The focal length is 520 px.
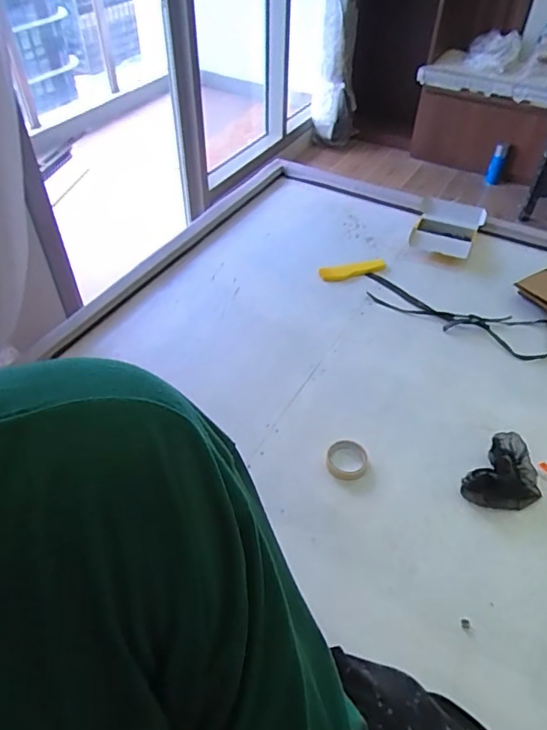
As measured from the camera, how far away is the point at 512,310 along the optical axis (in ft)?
4.810

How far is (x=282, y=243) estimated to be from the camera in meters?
1.740

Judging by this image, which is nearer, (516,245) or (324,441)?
(324,441)

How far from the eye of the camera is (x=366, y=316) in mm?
1482

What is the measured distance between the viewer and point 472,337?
1406 mm

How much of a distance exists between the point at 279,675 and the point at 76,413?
0.513ft

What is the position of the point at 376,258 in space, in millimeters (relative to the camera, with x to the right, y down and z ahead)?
(329, -339, 1662)

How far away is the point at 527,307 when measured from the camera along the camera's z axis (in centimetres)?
147.4

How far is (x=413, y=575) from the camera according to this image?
0.959 metres

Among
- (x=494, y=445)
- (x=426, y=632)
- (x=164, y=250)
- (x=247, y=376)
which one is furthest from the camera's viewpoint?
(x=164, y=250)

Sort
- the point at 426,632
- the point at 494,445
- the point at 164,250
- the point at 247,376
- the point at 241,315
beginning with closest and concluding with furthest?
1. the point at 426,632
2. the point at 494,445
3. the point at 247,376
4. the point at 241,315
5. the point at 164,250

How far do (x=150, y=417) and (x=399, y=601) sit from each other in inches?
34.77

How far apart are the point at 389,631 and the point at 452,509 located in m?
0.278

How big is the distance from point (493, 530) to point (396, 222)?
1.109 m

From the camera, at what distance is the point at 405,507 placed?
3.452ft

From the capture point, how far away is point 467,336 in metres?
1.408

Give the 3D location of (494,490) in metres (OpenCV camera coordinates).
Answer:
(0.459, 0.261, 1.082)

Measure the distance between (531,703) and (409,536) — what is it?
312 mm

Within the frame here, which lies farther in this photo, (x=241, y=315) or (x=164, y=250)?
(x=164, y=250)

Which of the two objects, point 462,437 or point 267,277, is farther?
point 267,277

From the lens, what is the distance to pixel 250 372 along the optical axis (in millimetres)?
1326

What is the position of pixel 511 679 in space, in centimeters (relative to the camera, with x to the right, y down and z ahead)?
(39.3, 51.9, 85.9)

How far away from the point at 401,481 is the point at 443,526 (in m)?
0.123
